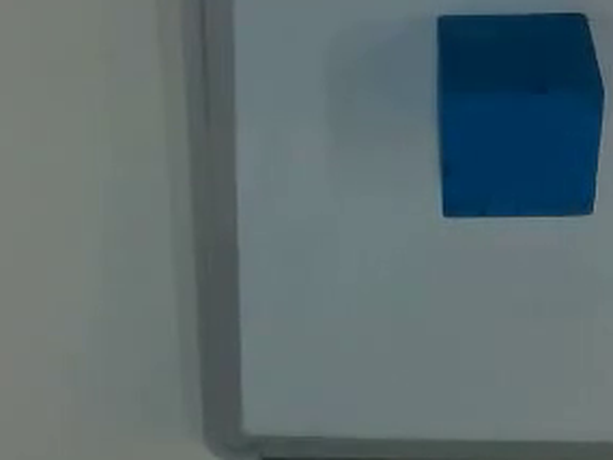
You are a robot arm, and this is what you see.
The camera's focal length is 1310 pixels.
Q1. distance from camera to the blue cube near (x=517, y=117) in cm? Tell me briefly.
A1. 39.0 cm or so.

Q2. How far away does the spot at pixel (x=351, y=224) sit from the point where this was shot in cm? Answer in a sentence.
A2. The spot at pixel (x=351, y=224) sits about 48.5 cm away.

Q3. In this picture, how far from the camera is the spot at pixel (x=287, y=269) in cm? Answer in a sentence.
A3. Its depth is about 49.9 cm.

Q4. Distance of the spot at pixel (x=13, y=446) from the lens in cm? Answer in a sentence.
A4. Its depth is about 56.3 cm.

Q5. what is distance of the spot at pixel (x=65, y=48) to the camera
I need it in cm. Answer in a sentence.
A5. It's 43.8 cm away.

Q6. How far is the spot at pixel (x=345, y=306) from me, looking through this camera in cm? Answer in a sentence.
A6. The depth is 51.1 cm.

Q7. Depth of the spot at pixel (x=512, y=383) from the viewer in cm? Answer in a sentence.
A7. Its depth is about 54.0 cm.

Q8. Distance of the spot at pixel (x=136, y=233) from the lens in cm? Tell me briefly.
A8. Roughly 48.9 cm from the viewpoint.

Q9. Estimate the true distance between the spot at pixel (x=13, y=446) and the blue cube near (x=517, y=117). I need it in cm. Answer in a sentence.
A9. The distance is about 28.2 cm.

